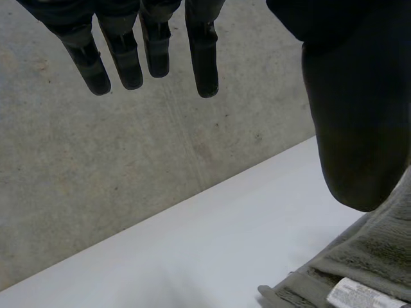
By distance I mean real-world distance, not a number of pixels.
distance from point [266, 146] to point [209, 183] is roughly 218 millimetres
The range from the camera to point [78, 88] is 565 millimetres.
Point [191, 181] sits 676 millimetres from the camera.
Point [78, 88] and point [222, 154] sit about 395 millimetres from each other.
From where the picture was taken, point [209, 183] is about 696 millimetres away.
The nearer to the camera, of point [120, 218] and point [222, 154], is point [120, 218].
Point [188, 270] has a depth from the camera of 345 millimetres.
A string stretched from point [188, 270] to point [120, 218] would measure 319 millimetres.
